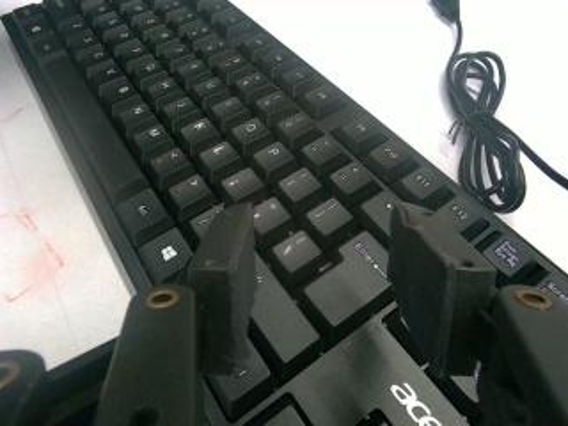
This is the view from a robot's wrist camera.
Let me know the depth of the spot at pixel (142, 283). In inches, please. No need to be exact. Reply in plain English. In this image, the depth of the spot at pixel (142, 283) is roughly 6 inches.
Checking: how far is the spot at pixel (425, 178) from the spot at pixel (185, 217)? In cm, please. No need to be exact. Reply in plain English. In the real scene, the spot at pixel (425, 178) and the spot at pixel (185, 217) are separated by 10 centimetres, point to point.
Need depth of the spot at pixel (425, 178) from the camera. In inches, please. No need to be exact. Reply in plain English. In camera coordinates, the spot at pixel (425, 178) has a depth of 6 inches.
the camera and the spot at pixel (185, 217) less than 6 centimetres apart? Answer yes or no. no
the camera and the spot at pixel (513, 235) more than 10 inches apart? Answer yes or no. no
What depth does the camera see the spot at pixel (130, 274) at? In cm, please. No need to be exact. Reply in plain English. From where the picture was taken, the spot at pixel (130, 274) is about 14 centimetres away.
